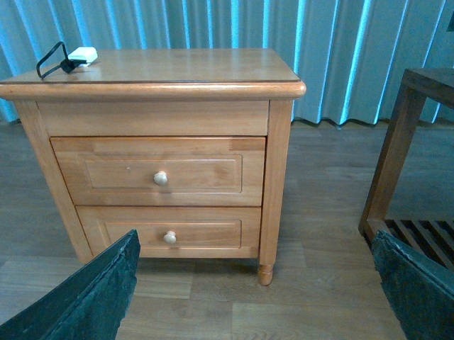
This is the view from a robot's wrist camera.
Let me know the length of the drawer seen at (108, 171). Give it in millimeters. 366 millimeters
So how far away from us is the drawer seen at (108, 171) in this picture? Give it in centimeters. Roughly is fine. 51 centimeters
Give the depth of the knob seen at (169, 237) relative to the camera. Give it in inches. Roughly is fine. 23 inches
